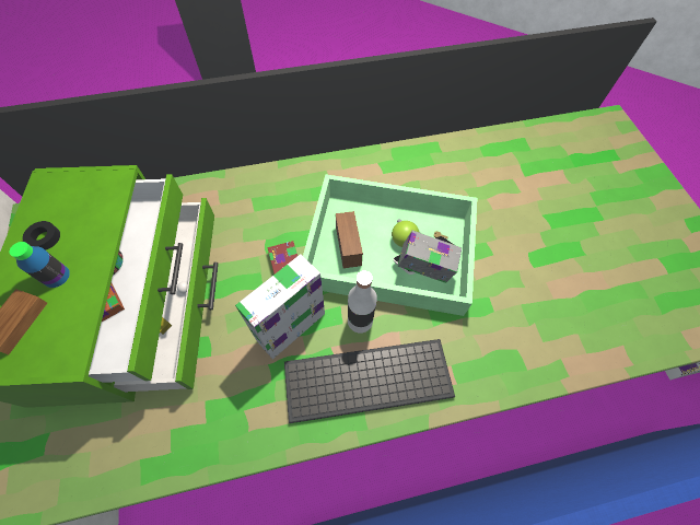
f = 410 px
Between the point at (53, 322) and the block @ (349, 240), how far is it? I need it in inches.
Around 24.5 inches.
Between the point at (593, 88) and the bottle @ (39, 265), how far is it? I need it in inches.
Around 62.7 inches.
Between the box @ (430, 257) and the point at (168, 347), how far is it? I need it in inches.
Around 24.4 inches.
